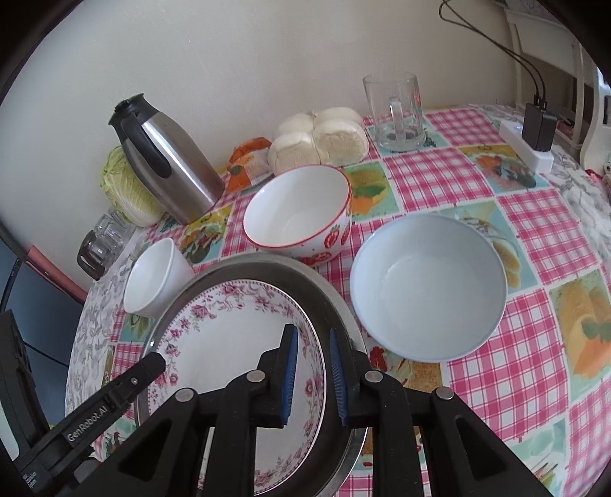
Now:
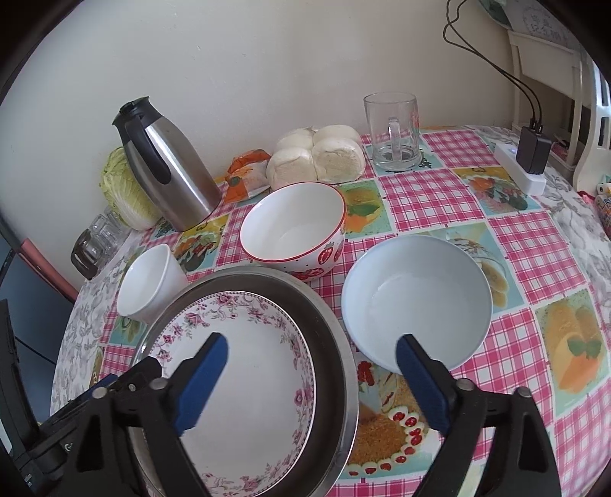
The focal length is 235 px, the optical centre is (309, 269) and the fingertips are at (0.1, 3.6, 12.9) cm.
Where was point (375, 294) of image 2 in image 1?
[385, 276]
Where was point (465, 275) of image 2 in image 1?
[477, 254]
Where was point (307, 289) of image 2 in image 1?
[314, 275]
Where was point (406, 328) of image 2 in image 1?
[418, 311]
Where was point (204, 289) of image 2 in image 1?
[209, 280]
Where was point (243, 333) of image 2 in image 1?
[250, 323]
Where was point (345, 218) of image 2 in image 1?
[351, 200]
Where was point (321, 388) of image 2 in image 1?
[331, 377]
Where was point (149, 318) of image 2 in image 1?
[156, 313]
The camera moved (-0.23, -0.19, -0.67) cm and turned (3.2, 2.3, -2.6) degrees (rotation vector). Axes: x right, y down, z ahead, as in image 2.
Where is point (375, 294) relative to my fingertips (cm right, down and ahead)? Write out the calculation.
In image 1: (385, 276)
Lens distortion: small
Corrected for the turn = (385, 276) rotated by (-3.2, -2.3, 2.6) degrees = (374, 292)
Shift in y = 292 − 294 = -2 px, too small to triangulate
Depth by eye ≈ 19.0 cm
Right of the camera ≈ 5.5 cm
Down from the camera ≈ 2.0 cm
From the fingertips = (right, down, depth) − fingertips = (5.5, 2.0, 19.0) − (0.1, 3.6, 12.9) = (5.4, -1.6, 6.1) cm
Between the fingers? no
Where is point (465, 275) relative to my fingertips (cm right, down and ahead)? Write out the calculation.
In image 1: (477, 254)
Lens distortion: too large to triangulate
Depth by eye ≈ 15.6 cm
Right of the camera ≈ 12.3 cm
Down from the camera ≈ 0.4 cm
From the fingertips = (right, down, depth) − fingertips = (12.3, 0.4, 15.6) − (0.1, 3.6, 12.9) = (12.2, -3.2, 2.7) cm
Between the fingers? no
